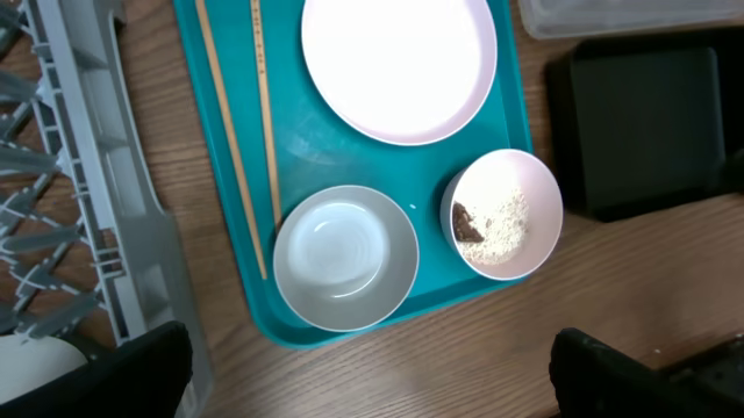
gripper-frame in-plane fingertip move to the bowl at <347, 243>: 2.4 centimeters left; 10.9 centimeters down
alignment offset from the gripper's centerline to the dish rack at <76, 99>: 16.4 centimeters left; 3.6 centimeters up
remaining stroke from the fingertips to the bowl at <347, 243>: 22.9 centimeters
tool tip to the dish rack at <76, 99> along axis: 14.2 centimeters
